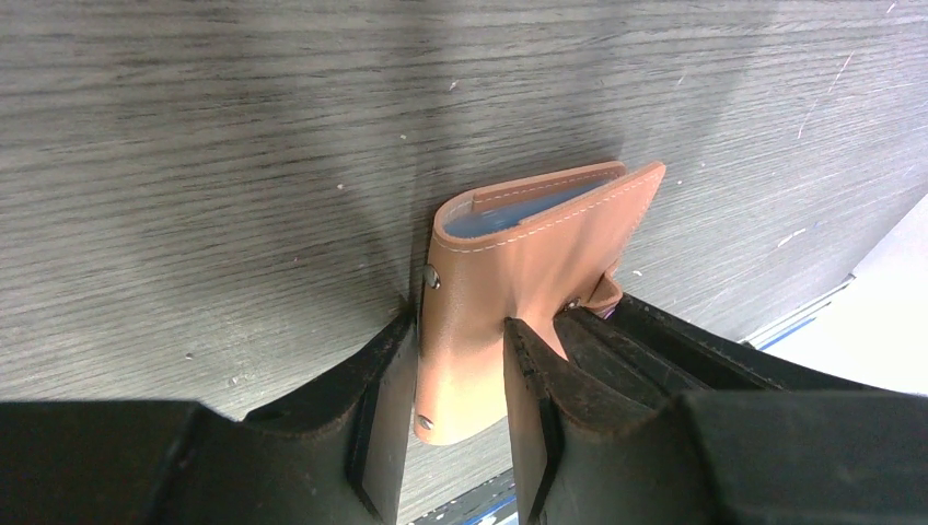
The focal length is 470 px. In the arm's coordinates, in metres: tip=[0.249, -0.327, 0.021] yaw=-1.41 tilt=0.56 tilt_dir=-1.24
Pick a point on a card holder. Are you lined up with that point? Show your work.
Card holder: at (530, 234)
Where the gripper would land: (456, 322)
Offset right in the image ≈ 0.014 m
Offset up in the image ≈ 0.039 m
Image right, in the arm's axes = (cos(yaw), sin(yaw)) = (cos(-1.41), sin(-1.41)) = (0.160, -0.987)
Image up, in the arm's axes = (-sin(yaw), cos(yaw)) = (0.987, 0.160)
Move = offset right * image right + offset up * image up = 0.014 * (0.160, -0.987) + 0.039 * (0.987, 0.160) = (0.041, -0.008) m
Goal = tip + move = (0.249, -0.327) + (0.041, -0.008) = (0.290, -0.335) m
Length of the move = sqrt(0.041^2 + (-0.008)^2) = 0.042 m
Lined up (within 0.02 m)? 0.042 >= 0.02, so no
